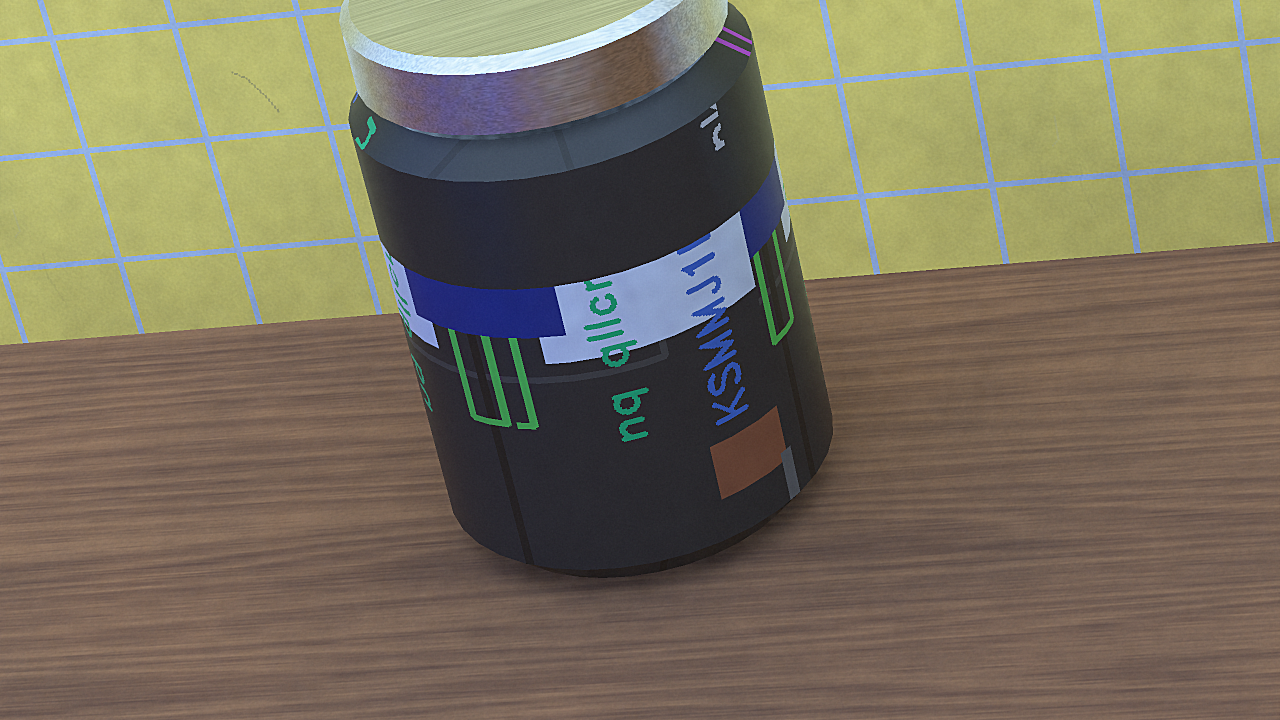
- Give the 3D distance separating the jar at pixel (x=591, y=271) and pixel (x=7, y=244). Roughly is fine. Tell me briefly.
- Approximately 335 millimetres.
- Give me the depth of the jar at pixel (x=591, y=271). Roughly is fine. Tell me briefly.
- It's roughly 690 millimetres from the lens.
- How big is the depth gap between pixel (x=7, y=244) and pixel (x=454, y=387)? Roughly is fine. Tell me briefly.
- 281 millimetres behind.
